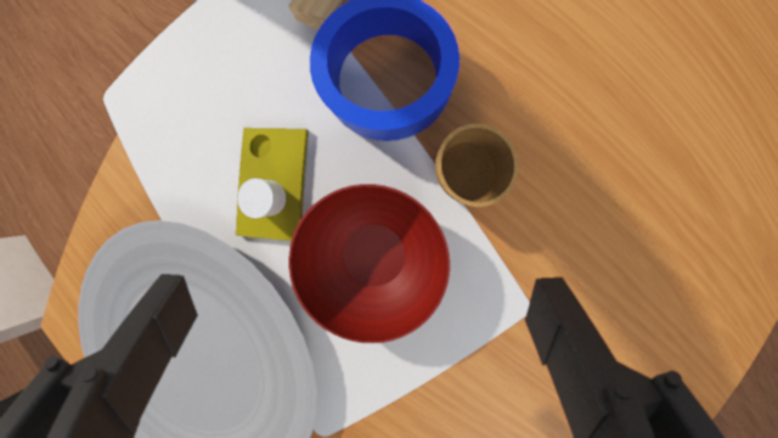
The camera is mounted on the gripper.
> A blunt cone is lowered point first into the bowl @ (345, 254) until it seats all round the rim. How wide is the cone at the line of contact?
approximately 10.3 cm
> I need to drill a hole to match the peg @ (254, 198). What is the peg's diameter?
approximately 2.7 cm
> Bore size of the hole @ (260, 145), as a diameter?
approximately 1.9 cm
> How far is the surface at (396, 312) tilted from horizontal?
approximately 54°
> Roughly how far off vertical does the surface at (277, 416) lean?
approximately 71°
